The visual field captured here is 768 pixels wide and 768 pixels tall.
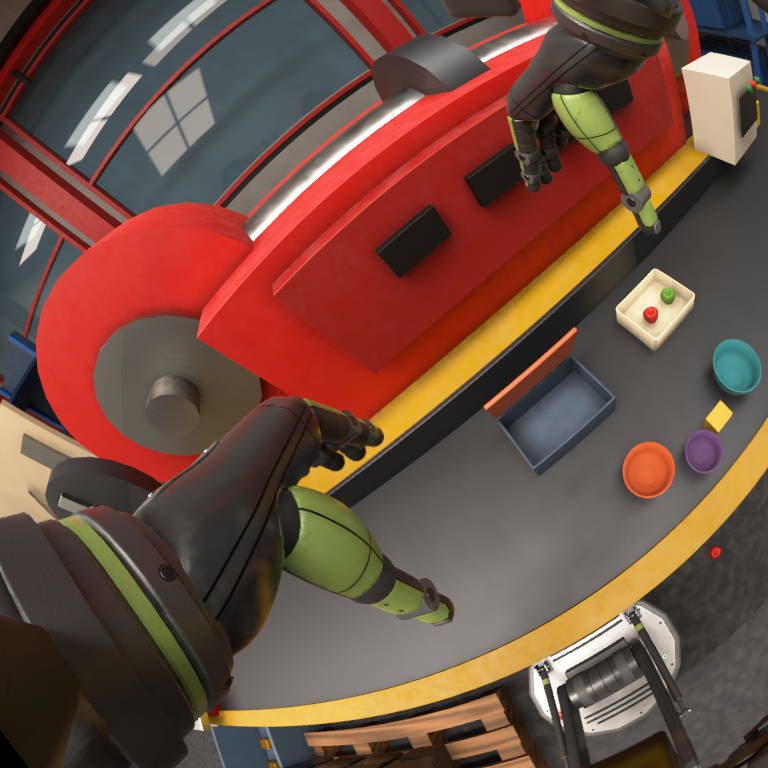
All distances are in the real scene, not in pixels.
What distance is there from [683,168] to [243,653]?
1911mm

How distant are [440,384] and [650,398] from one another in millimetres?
436

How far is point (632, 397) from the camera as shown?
52.0 cm

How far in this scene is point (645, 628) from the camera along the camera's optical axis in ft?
1.95

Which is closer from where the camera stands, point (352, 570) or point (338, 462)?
point (352, 570)

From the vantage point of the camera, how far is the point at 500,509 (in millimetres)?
590

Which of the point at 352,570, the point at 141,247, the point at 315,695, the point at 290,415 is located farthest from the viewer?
the point at 315,695

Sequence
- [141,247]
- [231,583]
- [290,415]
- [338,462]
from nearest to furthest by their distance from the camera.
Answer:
[231,583] < [290,415] < [338,462] < [141,247]

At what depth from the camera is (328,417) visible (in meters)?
0.16

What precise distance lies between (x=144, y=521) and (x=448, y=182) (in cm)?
51.8

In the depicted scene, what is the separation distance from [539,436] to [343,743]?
1.72 meters

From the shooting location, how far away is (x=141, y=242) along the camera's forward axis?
431mm

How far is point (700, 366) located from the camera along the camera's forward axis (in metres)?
0.44

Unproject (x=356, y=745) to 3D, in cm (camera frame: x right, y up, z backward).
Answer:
(-13.1, -171.8, -91.5)

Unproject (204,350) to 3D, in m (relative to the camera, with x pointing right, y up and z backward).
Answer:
(-0.352, 0.066, -0.591)

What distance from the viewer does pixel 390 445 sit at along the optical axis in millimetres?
696

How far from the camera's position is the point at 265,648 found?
72.2 cm

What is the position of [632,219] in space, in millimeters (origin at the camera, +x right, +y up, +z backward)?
(575, 381, -558)

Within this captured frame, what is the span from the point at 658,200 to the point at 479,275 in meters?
0.55

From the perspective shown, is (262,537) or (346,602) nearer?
(262,537)

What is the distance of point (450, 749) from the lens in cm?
72.6

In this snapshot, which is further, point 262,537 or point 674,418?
point 674,418

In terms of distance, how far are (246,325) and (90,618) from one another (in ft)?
1.75
